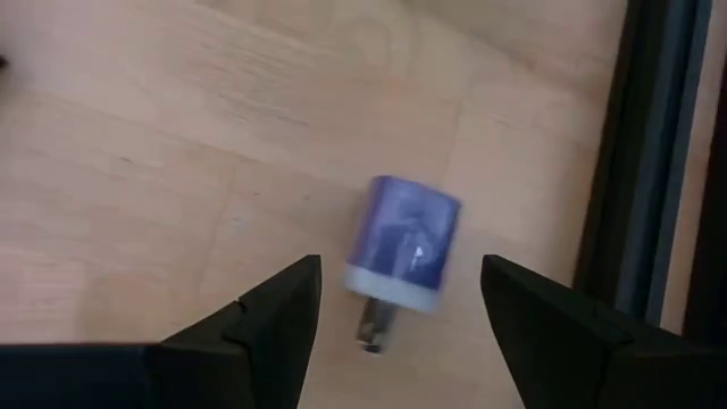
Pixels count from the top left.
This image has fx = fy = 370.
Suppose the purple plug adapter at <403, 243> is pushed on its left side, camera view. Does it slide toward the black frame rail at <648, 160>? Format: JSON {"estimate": "yes"}
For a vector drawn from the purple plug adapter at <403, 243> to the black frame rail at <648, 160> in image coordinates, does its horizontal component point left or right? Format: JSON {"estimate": "right"}
